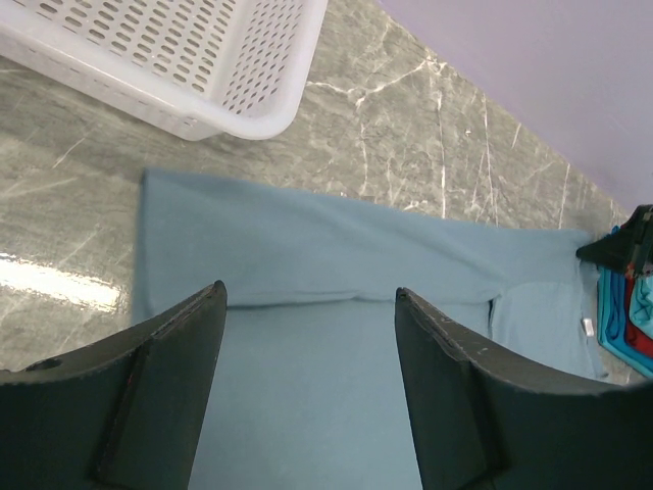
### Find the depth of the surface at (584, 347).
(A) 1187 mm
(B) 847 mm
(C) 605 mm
(C) 605 mm

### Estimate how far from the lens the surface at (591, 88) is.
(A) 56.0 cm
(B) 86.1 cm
(A) 56.0 cm

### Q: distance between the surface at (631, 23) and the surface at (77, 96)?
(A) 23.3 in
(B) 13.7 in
(A) 23.3 in

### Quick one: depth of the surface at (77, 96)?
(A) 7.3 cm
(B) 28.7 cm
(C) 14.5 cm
(B) 28.7 cm

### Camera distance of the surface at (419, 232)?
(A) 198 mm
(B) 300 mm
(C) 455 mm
(C) 455 mm

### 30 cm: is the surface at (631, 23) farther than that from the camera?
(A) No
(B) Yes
(B) Yes

